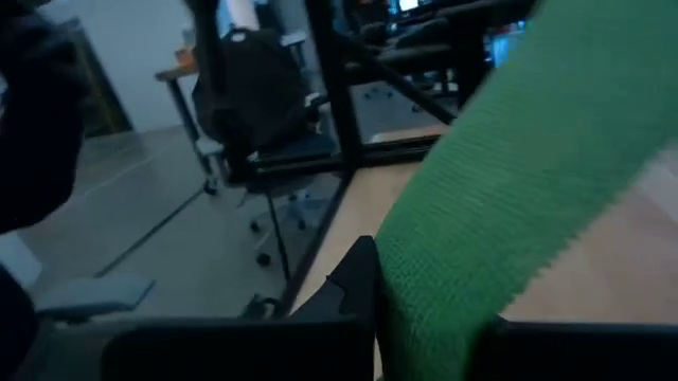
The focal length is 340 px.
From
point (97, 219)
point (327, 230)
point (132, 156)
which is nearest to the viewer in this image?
point (327, 230)

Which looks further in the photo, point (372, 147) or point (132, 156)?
point (132, 156)

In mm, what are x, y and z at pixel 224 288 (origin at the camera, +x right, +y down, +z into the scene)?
(-564, 460, 1646)

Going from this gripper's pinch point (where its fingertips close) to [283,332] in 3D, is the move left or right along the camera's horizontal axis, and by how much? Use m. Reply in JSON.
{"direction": "left", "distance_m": 0.017}

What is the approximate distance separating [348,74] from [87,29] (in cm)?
556.0

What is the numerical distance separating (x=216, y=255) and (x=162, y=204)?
3.835 ft

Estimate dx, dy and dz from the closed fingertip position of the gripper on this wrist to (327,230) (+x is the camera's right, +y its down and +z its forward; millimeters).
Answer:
(-30, 34, 373)

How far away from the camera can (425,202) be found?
0.082 metres

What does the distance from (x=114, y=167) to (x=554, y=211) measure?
16.530 feet

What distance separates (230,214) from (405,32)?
5.677 ft

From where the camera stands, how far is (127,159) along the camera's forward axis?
4445 mm

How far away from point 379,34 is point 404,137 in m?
0.736

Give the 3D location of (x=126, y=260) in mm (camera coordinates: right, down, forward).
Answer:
(-1324, 421, 2102)

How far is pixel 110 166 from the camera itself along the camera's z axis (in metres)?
4.316

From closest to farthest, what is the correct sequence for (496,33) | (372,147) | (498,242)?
1. (498,242)
2. (372,147)
3. (496,33)

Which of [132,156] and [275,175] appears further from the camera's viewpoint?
[132,156]

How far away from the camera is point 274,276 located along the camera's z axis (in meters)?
1.634

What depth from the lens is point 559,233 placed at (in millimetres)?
61

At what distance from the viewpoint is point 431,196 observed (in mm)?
81

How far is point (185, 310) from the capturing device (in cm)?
156.0

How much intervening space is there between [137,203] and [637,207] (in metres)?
3.316

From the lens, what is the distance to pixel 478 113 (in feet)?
0.256

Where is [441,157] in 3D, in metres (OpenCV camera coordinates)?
(0.024, -0.008, 0.083)

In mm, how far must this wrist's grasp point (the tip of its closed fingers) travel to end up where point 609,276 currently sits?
303

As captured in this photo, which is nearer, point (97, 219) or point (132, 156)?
point (97, 219)

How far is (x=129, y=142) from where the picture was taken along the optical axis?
5.288 metres

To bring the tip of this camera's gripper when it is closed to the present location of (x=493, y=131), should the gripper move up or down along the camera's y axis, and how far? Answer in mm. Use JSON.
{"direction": "up", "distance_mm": 32}
